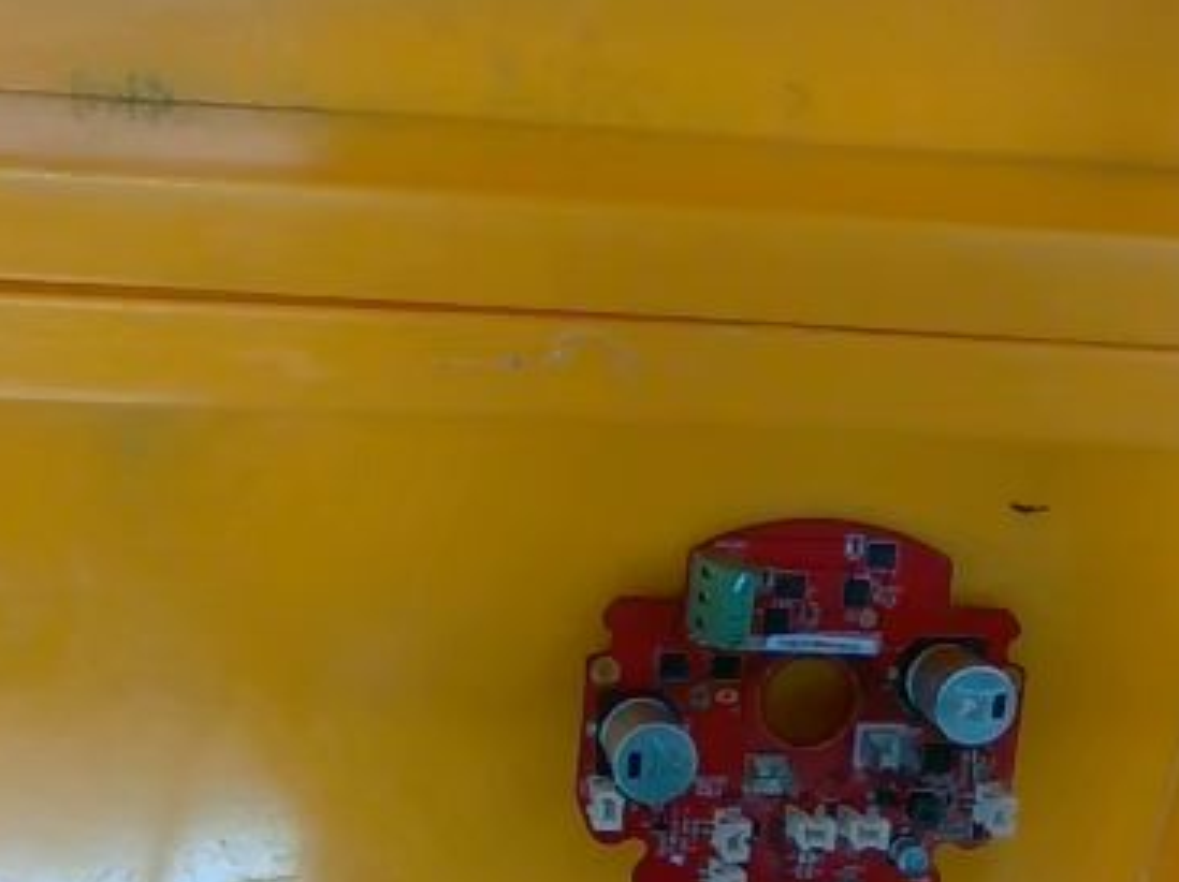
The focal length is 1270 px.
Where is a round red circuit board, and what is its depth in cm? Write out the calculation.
Location: (813, 780)
Edges: (584, 721), (1015, 744)
Size in the image = sqrt((1015 - 584)**2 + (744 - 721)**2) = 432 px
Physical size ~ 9.0 cm
Distance = focal length * physical size / size in the image = 1270 * 9.0 / 432 = 26.5 cm
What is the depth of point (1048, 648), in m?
0.263
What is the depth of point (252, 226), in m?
0.165
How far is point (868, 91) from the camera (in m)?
0.227
